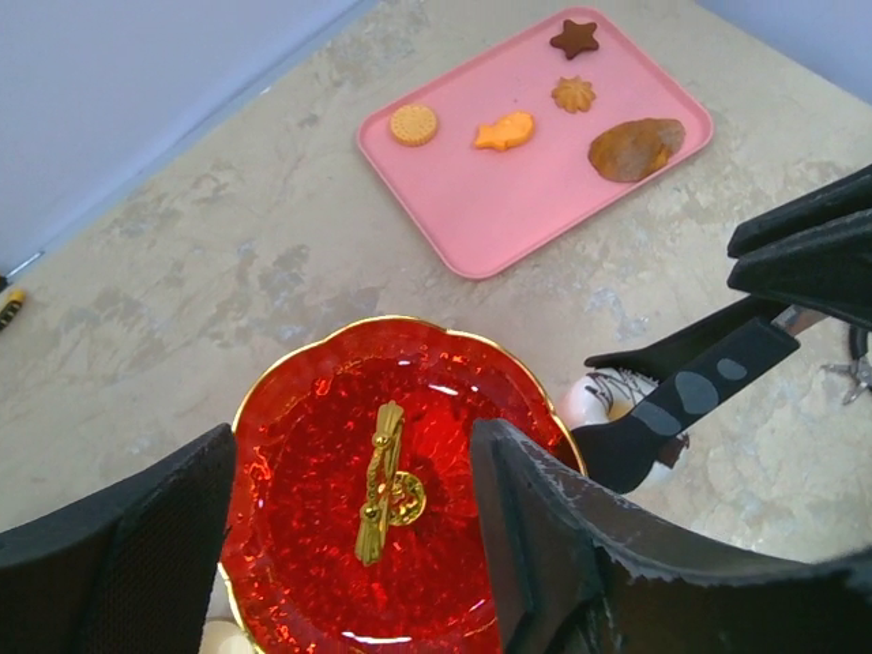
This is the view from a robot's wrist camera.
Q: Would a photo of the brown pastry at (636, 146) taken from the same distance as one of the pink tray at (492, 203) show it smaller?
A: yes
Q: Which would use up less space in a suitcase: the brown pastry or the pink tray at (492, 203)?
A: the brown pastry
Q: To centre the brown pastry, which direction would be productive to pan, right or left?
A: right
